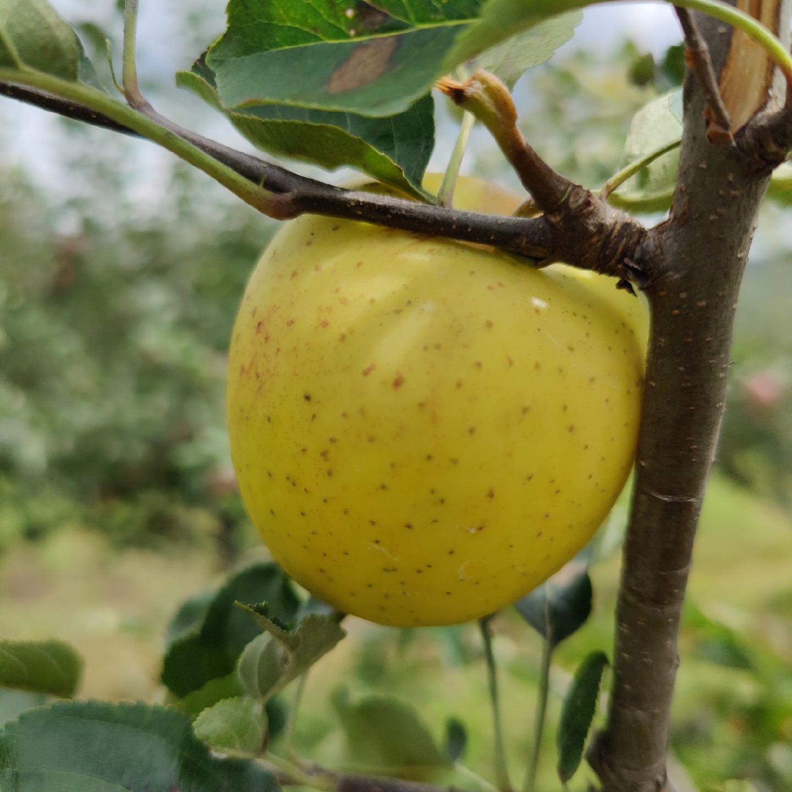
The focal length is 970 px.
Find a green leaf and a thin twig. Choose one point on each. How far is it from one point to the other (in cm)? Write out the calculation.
Green leaf: pixel (333, 134), depth ≈ 17.3 cm
Thin twig: pixel (507, 135), depth ≈ 15.9 cm
Difference in the image plane ≈ 3.0 cm
Depth difference = 17.3 - 15.9 = 1.4 cm
Straight-line distance = √(difference in the image plane² + depth difference²) = √(3.0² + 1.4²) = 3.3 cm
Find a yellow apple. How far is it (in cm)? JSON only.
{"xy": [428, 412], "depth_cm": 16.9}
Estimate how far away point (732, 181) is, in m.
0.166
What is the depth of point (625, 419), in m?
0.187
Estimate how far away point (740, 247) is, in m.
0.171
